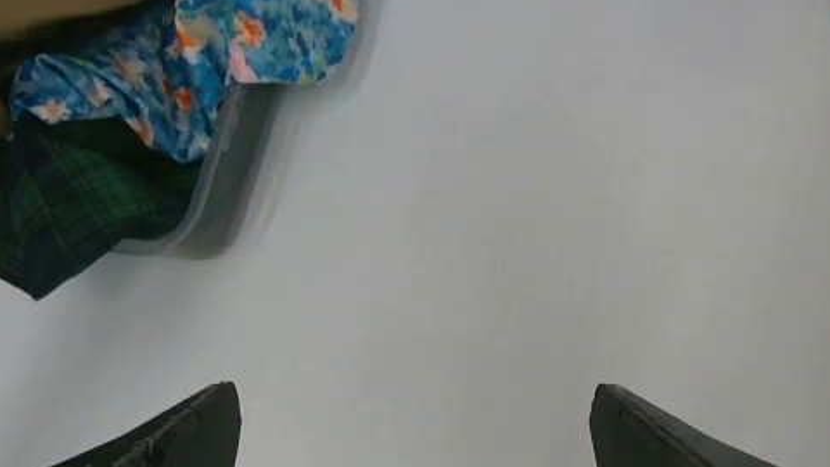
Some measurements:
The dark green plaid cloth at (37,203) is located 16 inches from the end effector's fingertips.
